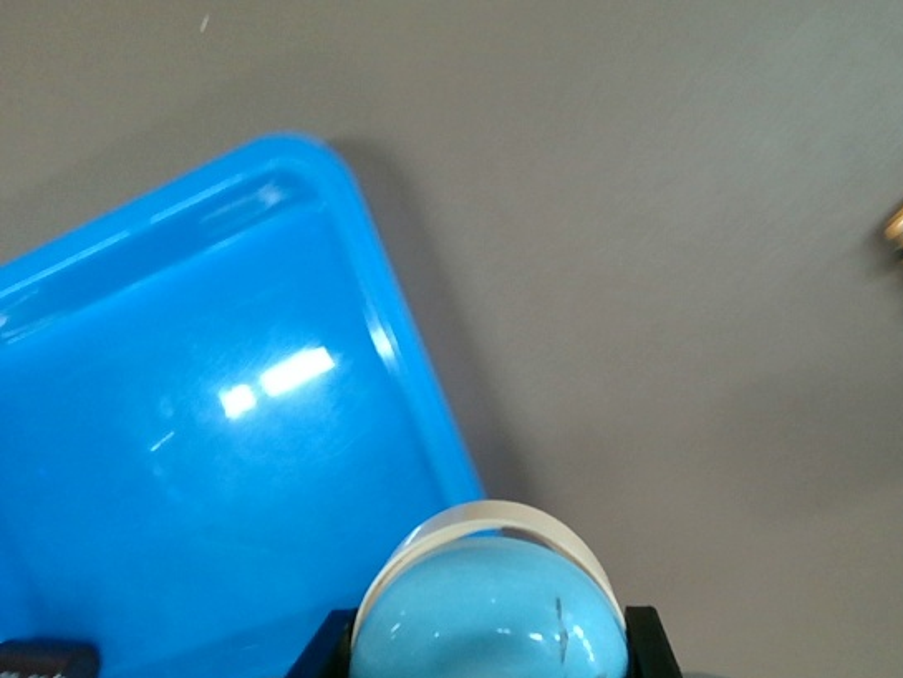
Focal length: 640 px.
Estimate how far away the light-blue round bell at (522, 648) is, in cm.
13.0
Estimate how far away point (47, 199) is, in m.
0.33
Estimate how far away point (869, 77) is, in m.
0.27
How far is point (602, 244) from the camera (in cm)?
29.7
